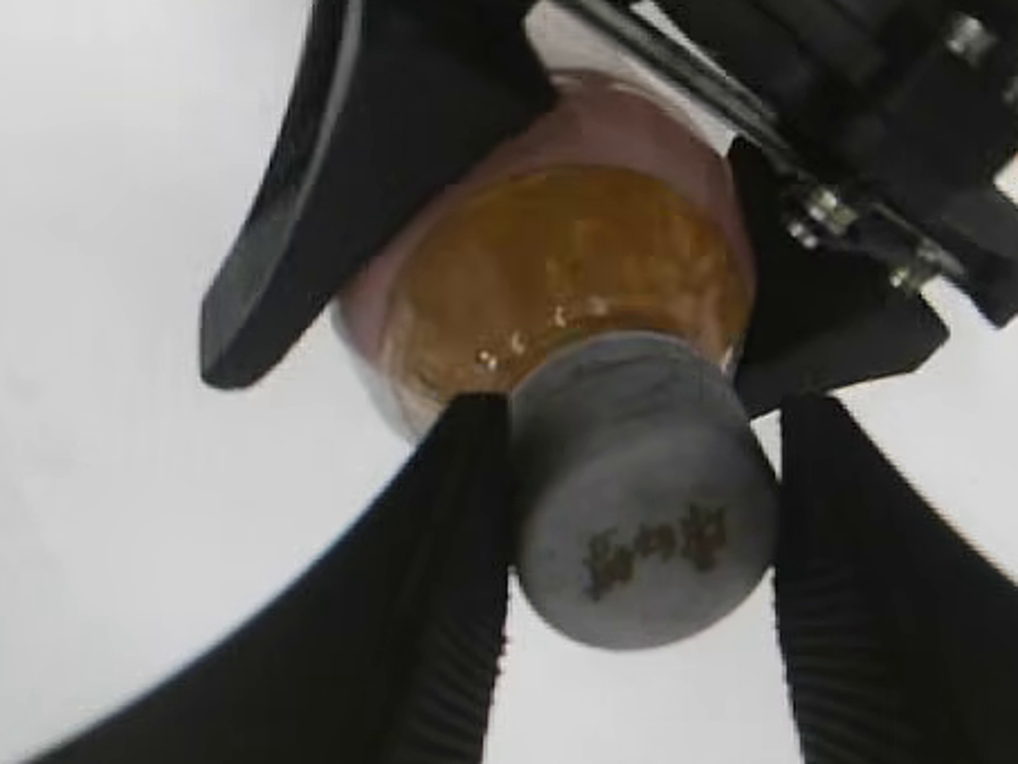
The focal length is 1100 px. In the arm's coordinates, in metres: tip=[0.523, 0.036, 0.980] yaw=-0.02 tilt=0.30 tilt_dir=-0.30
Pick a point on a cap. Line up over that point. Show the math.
Cap: pixel (643, 497)
Spot straight below the gripper: (648, 482)
Error right in the image ≈ -0.005 m
Error up in the image ≈ 0.009 m
Image right, in the arm's axes = (cos(yaw), sin(yaw)) = (cos(-0.02), sin(-0.02)) = (1.000, -0.020)
Image up, in the arm's axes = (-sin(yaw), cos(yaw)) = (0.020, 1.000)
Move = error right × image right + error up × image up = -0.005 × (1.000, -0.020) + 0.009 × (0.020, 1.000) = (-0.005, 0.009) m
Target = tip + move = (0.523, 0.036) + (-0.005, 0.009) = (0.518, 0.045) m
Distance to move = √((-0.005)² + 0.009²) = 0.010 m
Lined up before the move (within 0.02 m)? 0.010 < 0.02, so yes
